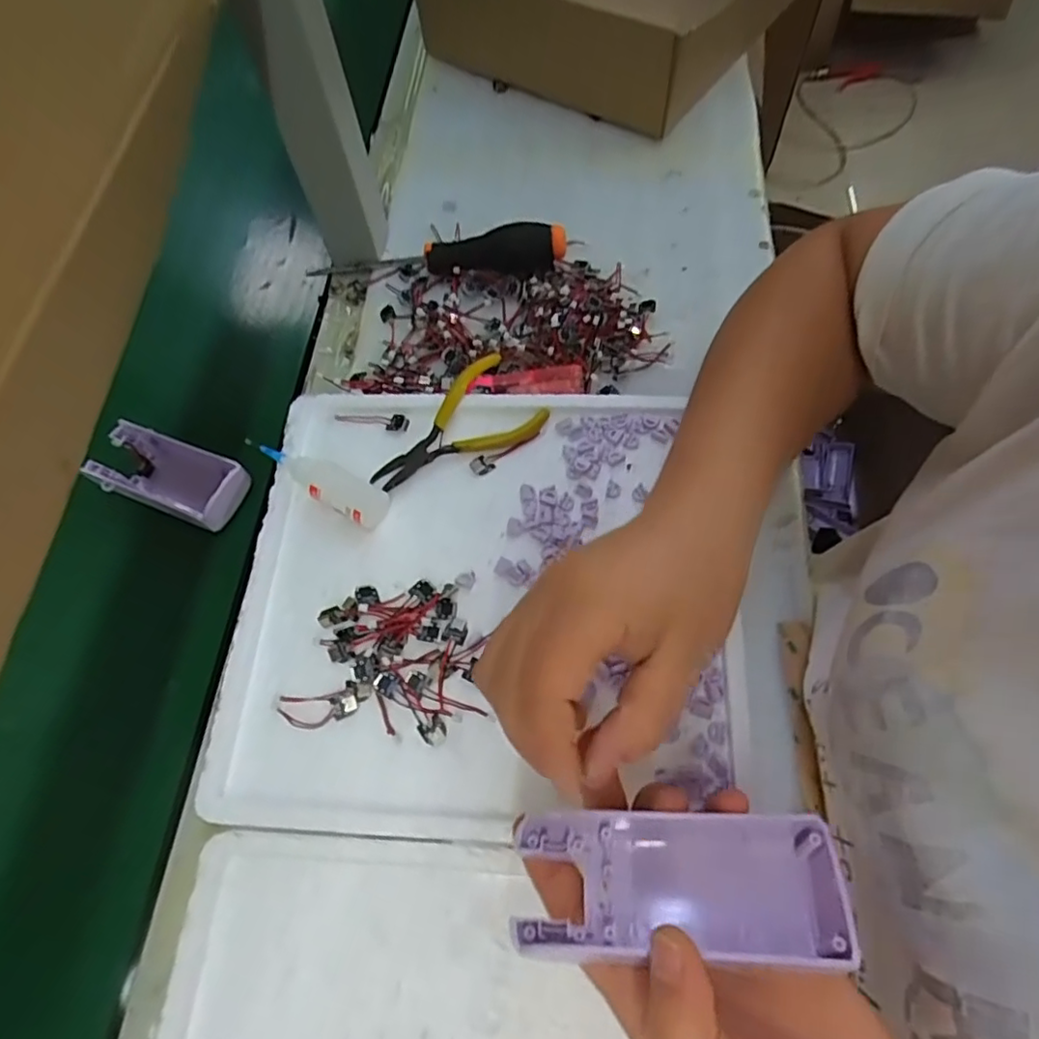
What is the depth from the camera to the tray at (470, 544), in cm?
34.6
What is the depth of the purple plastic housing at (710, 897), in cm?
22.1
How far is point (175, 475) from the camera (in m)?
0.400
